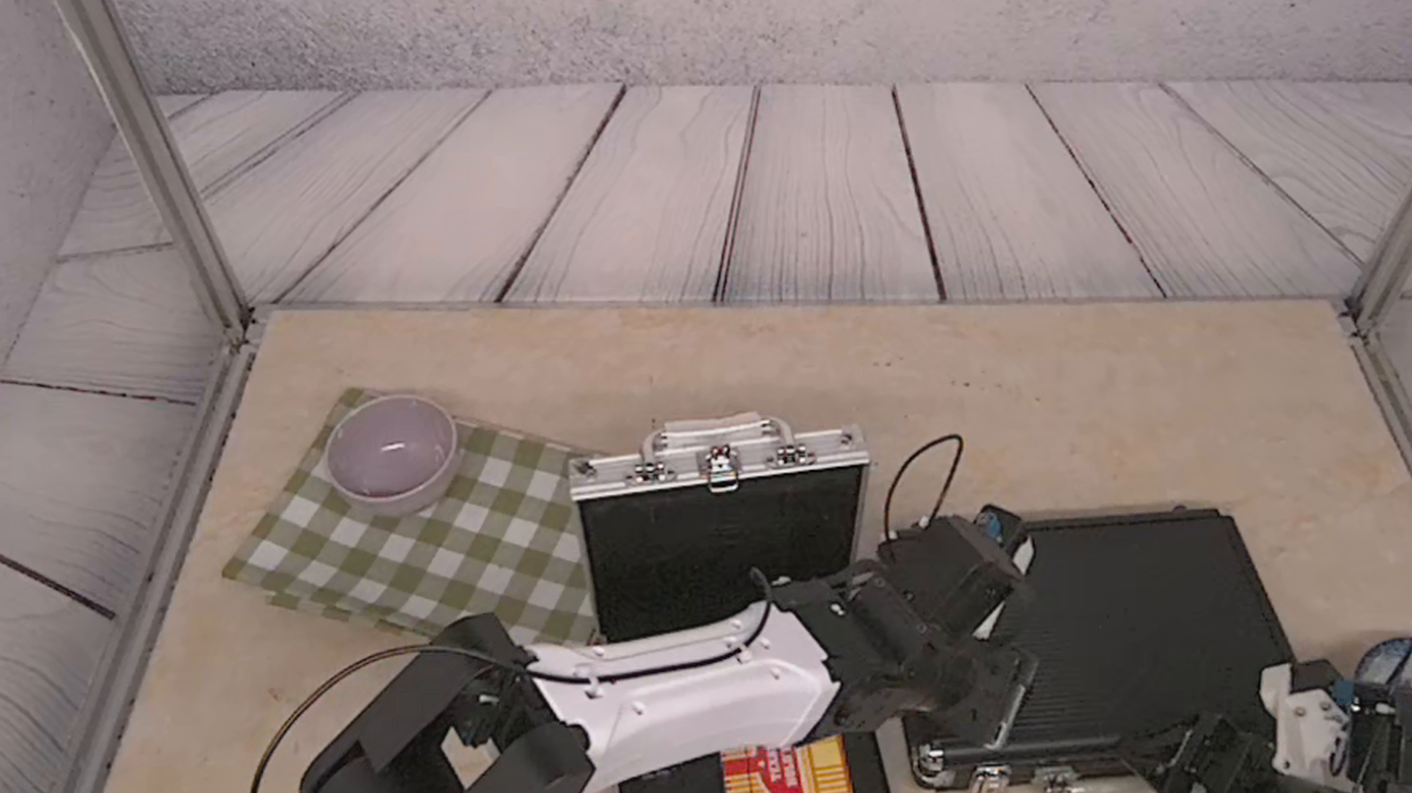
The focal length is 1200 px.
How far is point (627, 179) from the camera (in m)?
1.153
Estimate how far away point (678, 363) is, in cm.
119.6
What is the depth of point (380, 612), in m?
0.993
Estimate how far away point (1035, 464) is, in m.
1.116
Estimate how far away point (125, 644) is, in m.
1.046
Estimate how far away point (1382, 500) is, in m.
1.084
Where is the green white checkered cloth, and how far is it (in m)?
(509, 539), 1.052 m
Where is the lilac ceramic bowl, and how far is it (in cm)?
(388, 456), 108.1 cm
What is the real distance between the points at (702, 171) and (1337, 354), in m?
0.661
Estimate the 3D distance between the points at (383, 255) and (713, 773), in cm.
64.3
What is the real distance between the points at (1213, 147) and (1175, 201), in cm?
6.9
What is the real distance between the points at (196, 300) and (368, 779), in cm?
84.7
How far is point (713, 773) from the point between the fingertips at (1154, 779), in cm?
31.9
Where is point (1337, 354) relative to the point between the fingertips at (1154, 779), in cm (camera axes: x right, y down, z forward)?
30.1, -31.9, 33.8
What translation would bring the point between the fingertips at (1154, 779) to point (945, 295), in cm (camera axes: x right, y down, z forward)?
-8.2, -38.3, 39.6
